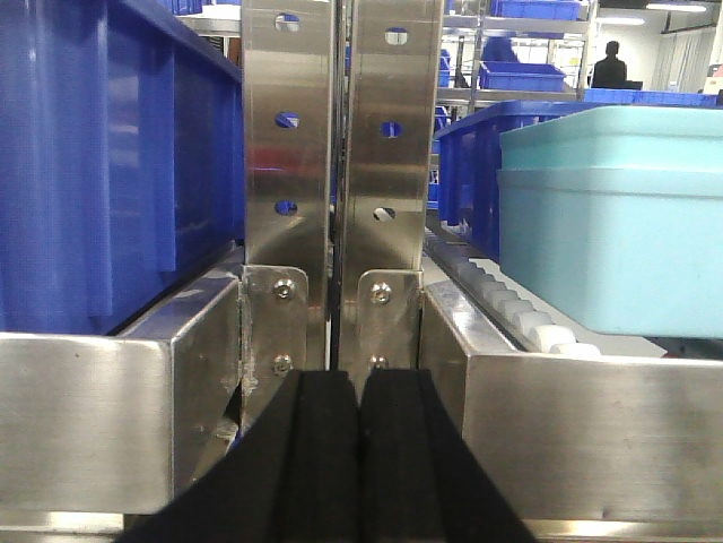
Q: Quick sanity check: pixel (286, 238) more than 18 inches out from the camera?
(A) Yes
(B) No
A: B
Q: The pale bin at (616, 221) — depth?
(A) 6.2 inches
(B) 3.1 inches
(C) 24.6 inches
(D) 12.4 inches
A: D
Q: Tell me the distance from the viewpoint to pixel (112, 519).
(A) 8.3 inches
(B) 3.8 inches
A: A
